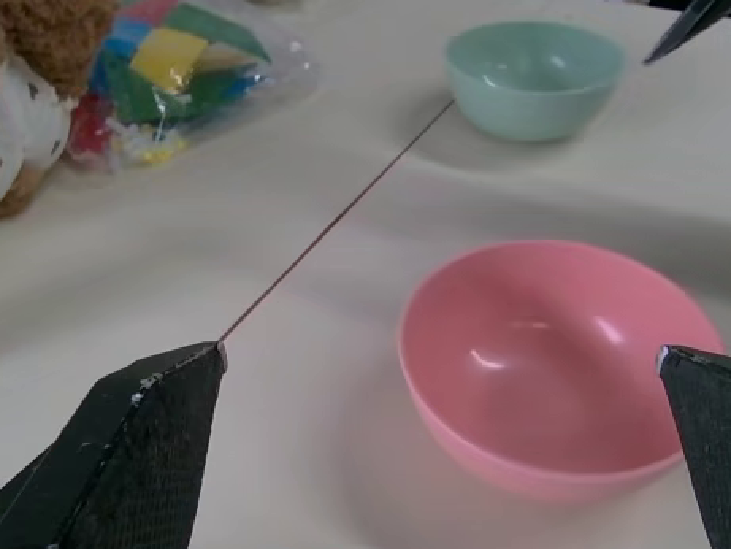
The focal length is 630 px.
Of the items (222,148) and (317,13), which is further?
(317,13)

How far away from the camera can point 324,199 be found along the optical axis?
16.27 inches

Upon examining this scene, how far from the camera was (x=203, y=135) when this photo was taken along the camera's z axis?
0.476m

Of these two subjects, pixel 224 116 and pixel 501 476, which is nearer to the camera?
pixel 501 476

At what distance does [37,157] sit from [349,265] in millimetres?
210

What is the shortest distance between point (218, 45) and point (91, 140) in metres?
0.115

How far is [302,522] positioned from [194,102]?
1.066ft

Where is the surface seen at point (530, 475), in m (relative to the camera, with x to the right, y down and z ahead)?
(0.056, 0.068, 0.207)

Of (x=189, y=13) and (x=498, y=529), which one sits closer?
(x=498, y=529)

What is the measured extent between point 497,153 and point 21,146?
306mm

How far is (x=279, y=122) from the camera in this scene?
0.487 m

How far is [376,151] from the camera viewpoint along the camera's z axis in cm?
45.5

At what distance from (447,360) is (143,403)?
0.217m

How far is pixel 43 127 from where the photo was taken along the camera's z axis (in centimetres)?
39.1

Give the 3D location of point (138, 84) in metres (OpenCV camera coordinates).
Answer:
(-0.157, -0.131, 0.445)

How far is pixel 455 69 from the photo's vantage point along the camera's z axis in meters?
0.427

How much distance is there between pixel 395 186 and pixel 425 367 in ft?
0.597

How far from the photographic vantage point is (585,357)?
287 millimetres

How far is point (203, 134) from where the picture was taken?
18.80 inches

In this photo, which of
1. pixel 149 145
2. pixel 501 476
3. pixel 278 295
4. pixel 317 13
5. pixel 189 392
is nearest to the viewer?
pixel 189 392

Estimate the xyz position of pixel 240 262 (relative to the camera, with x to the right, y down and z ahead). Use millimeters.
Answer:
(-73, -7, 369)

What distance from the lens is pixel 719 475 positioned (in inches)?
3.24

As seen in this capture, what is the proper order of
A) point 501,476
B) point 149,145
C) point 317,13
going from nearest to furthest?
point 501,476
point 149,145
point 317,13
